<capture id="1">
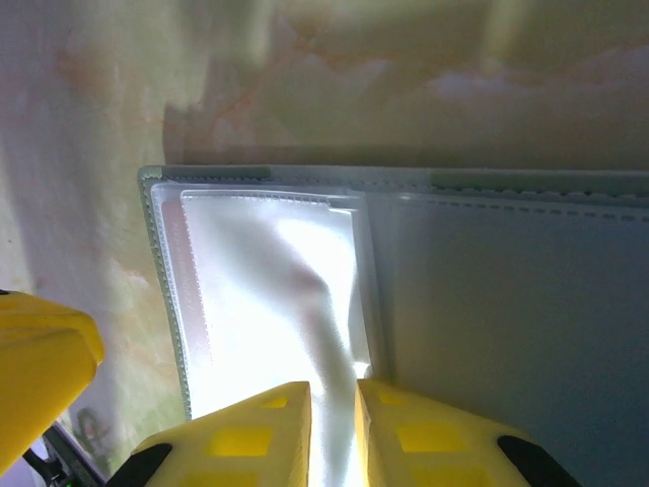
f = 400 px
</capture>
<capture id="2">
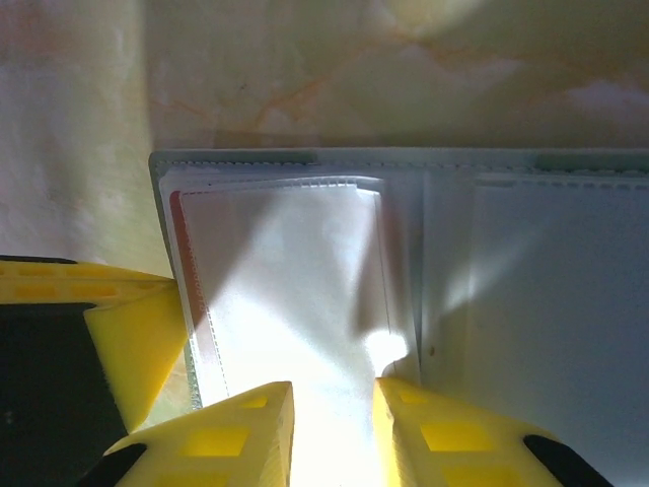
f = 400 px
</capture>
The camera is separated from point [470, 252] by 73 millimeters.
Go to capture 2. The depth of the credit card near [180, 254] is 106 millimeters.
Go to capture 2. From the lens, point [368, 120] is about 82 millimeters away.
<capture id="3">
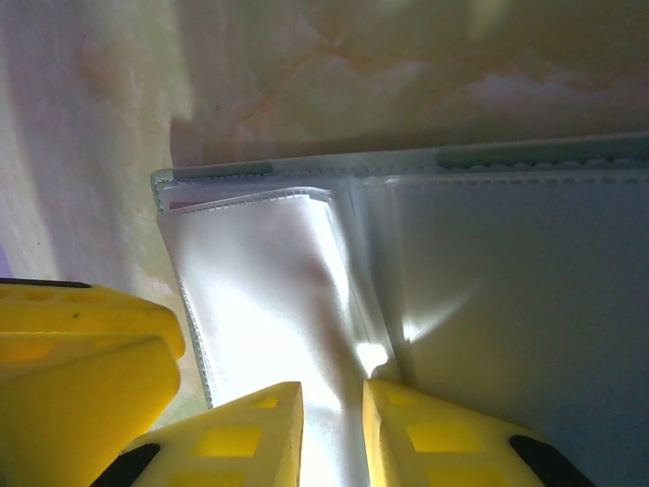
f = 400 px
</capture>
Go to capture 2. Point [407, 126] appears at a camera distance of 78 millimeters.
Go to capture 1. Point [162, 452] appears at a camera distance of 61 millimeters.
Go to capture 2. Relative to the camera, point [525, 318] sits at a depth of 72 millimeters.
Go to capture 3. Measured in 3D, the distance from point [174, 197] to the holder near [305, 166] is 49 millimeters.
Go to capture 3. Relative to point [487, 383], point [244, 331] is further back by 40 millimeters.
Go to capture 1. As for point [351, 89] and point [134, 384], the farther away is point [134, 384].
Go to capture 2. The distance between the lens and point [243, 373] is 114 millimeters.
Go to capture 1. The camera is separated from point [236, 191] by 103 millimeters.
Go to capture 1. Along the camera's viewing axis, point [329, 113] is 85 millimeters out.
